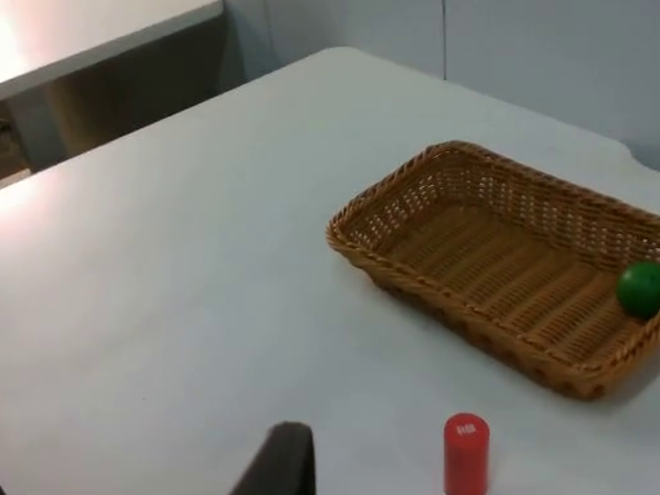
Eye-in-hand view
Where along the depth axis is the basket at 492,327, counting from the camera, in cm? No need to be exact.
Roughly 58 cm.
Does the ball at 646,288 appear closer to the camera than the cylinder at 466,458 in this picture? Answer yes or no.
No.
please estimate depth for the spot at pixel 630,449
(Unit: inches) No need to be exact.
Roughly 21 in.
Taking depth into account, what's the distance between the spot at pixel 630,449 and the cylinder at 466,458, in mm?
Roughly 135 mm.
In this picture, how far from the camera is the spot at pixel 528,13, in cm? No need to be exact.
Roughly 91 cm.
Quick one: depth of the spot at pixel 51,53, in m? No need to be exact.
Roughly 1.26 m.
